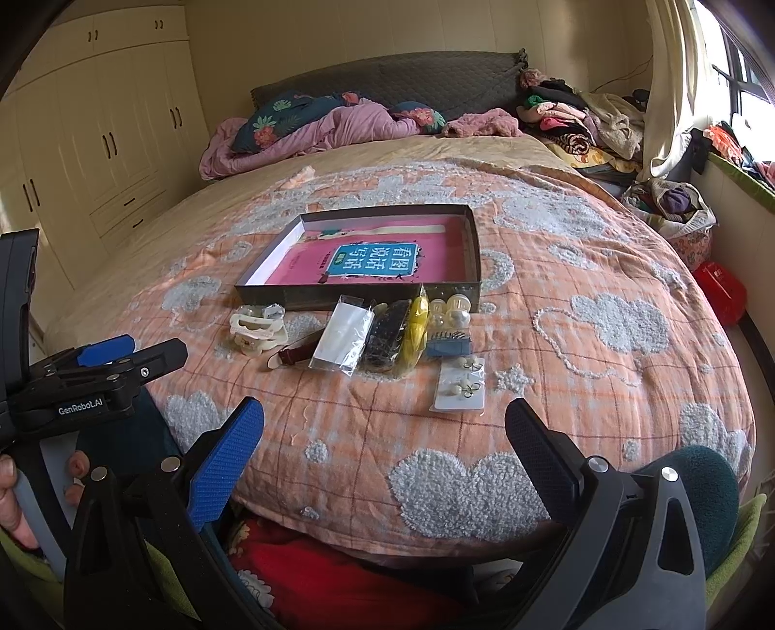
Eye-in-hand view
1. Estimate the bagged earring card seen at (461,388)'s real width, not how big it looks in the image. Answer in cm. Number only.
4.1
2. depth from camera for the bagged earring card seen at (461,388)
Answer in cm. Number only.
23.8
